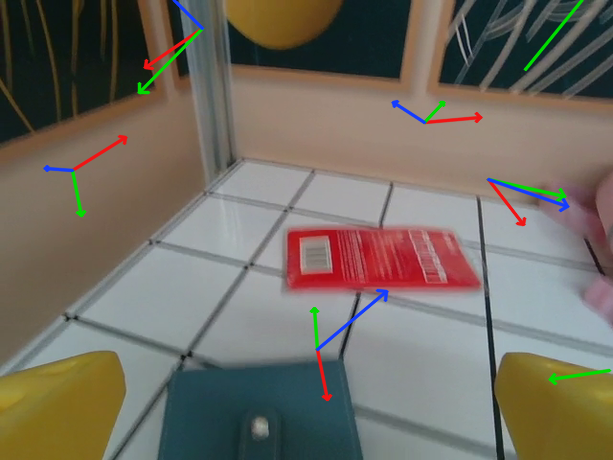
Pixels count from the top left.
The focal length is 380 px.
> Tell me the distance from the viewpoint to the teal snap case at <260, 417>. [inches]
About 8.0 inches
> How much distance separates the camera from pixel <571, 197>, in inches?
About 16.7 inches
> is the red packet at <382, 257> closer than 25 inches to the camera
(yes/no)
Yes
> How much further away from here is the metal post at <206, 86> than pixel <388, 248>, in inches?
About 5.2 inches
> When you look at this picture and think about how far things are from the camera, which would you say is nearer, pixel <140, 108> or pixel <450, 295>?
Pixel <450, 295>
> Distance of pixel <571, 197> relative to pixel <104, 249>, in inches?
About 19.7 inches
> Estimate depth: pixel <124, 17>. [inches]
About 13.8 inches
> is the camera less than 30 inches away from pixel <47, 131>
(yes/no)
Yes
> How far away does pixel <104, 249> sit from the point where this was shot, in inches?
About 14.3 inches
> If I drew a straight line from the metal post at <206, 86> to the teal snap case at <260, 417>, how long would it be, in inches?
About 15.9 inches
